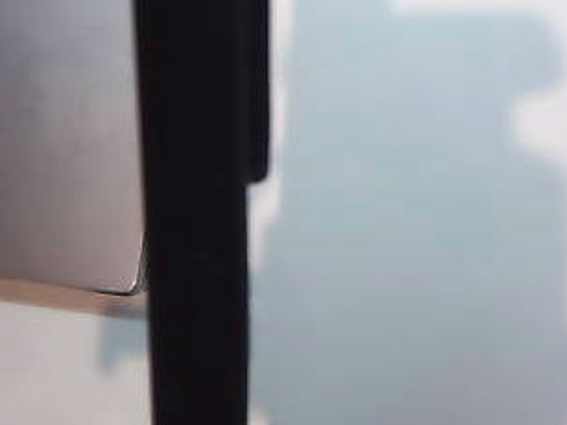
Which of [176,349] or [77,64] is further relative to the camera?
[77,64]

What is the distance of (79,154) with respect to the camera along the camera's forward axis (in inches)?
10.98

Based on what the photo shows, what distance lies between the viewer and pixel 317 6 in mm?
285

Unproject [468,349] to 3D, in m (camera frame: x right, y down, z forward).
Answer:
(0.058, 0.043, 0.273)

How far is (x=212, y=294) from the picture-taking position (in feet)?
0.237

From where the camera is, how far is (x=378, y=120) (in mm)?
280

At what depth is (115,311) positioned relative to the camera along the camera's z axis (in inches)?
11.62

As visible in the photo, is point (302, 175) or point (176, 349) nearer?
point (176, 349)

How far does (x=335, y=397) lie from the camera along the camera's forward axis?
0.918 feet

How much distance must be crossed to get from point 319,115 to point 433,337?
8.1 centimetres

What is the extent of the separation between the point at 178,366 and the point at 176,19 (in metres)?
0.031

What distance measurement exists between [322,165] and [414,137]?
3.2 centimetres

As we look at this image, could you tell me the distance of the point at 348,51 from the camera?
0.283 m

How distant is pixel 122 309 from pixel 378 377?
0.089 metres

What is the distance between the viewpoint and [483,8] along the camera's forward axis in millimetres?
275

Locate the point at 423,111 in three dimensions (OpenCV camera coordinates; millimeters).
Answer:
(46, -33, 278)

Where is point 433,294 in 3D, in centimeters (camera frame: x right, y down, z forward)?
(4.8, 2.6, 27.5)

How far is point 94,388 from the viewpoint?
0.969 ft

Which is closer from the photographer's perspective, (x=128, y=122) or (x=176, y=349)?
(x=176, y=349)

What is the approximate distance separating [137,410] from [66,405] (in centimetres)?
2.5

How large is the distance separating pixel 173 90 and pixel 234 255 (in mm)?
15
